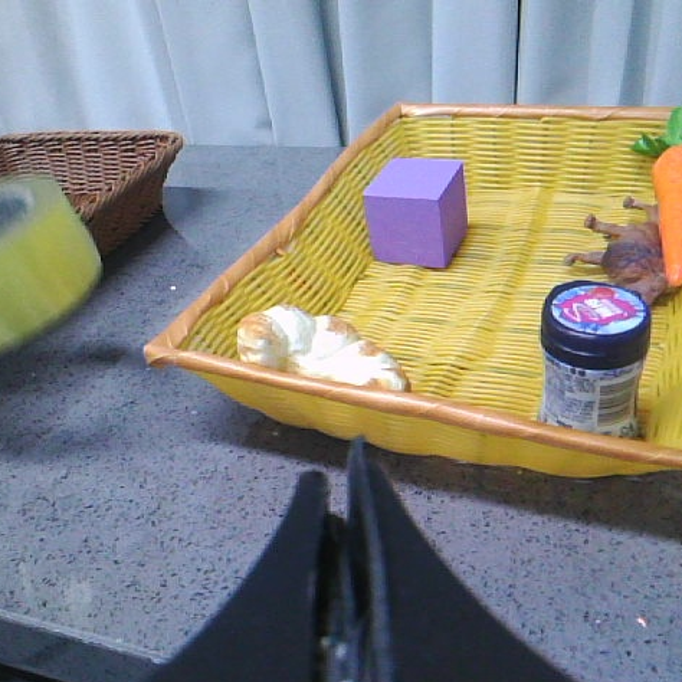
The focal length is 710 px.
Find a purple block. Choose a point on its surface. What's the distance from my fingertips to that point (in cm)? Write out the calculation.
Where the fingertips would meet: at (349, 523), depth ≈ 11.7 cm
Purple block: at (416, 197), depth ≈ 50.3 cm
Ahead = object depth − fingertip depth = 50.3 − 11.7 = 38.6 cm
Right of the fingertips ≈ 5.8 cm
Down from the fingertips ≈ -12.5 cm
Total distance = √(ahead² + right² + down²) = √(38.6² + 5.8² + (-12.5)²) = 41.0 cm
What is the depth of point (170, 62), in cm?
84.1
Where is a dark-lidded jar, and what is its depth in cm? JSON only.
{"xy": [596, 327], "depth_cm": 31.8}
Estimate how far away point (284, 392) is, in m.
0.35
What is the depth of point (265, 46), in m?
0.78
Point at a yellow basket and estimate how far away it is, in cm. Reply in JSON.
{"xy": [544, 169], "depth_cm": 61.1}
